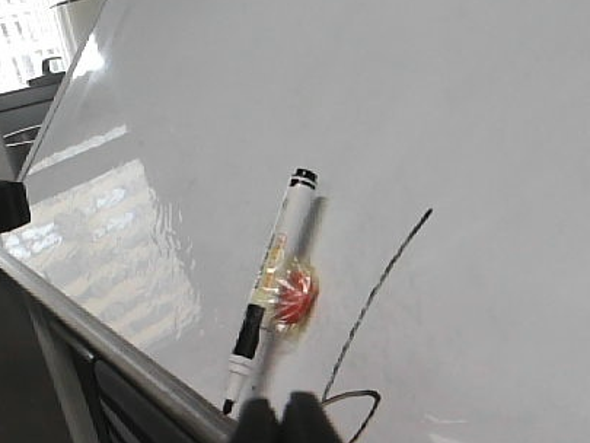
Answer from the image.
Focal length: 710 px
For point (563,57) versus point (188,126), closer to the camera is point (563,57).
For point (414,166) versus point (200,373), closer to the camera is point (414,166).
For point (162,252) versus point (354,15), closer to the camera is point (354,15).
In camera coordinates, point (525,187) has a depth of thirty-one centimetres.
